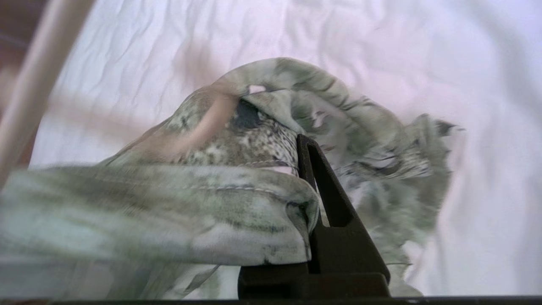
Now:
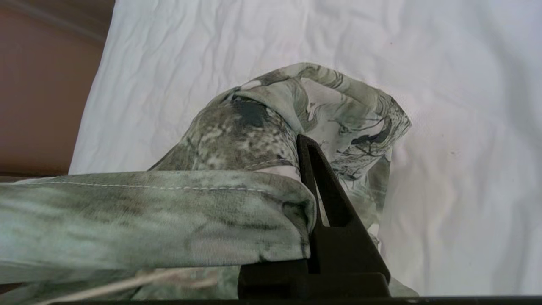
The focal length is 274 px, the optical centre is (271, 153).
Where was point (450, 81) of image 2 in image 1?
[443, 62]
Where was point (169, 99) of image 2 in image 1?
[137, 107]
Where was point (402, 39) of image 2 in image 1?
[389, 24]
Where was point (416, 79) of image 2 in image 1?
[407, 62]
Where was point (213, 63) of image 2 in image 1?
[185, 65]
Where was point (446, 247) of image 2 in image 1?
[459, 235]
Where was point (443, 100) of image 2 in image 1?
[438, 81]
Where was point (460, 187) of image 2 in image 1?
[467, 169]
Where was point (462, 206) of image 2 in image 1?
[471, 189]
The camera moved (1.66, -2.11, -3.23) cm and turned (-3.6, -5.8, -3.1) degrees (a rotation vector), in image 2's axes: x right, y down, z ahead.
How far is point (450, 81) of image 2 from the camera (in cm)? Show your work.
Same point in image 1: (443, 62)
Lens distortion: small
Corrected for the turn = (443, 62) rotated by (3.6, 5.8, 3.1) degrees = (495, 46)
Disparity in x = 495 - 450 = 45 px
Pixels from centre = 495 - 271 = 224 px
Depth = (focal length · move right - pixels from centre · move ahead) / disparity = (274 · 1.66 - 224 · (-3.23)) / 45 = (454.84 - (-723.52)) / 45 = 1178.36 / 45 = 26.2 cm
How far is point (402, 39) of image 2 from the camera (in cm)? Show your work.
Same point in image 1: (389, 24)
Lens distortion: small
Corrected for the turn = (389, 24) rotated by (3.6, 5.8, 3.1) degrees = (436, 3)
Disparity in y = 3 - 39 = -36 px
Pixels from centre = 3 - 153 = -150 px
Depth = (focal length · move down - pixels from centre · move ahead) / disparity = (274 · (-2.11) - (-150) · (-3.23)) / (-36) = (-578.14 - 484.5) / (-36) = -1062.64 / (-36) = 29.5 cm
